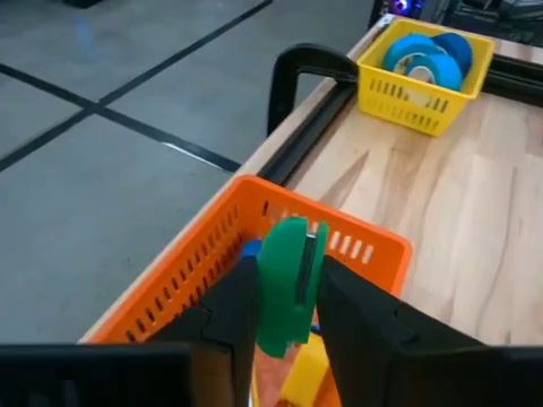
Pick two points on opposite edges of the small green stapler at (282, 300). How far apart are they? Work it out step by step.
Physical size ≈ 4.3 cm
Edges: (274, 357), (296, 216)
Size in pixels = √((296 - 274)² + (357 - 216)²) = 143 px
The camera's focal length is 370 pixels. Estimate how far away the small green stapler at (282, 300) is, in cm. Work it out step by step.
Distance from the camera = focal length · physical size / size in pixels = 370 · 4.3 / 143 = 11.1 cm
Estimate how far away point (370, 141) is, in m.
0.364
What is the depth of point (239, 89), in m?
2.065
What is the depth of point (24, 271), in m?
1.218
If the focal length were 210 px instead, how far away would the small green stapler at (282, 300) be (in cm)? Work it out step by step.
Distance from the camera = focal length · physical size / size in pixels = 210 · 4.3 / 143 = 6.3 cm
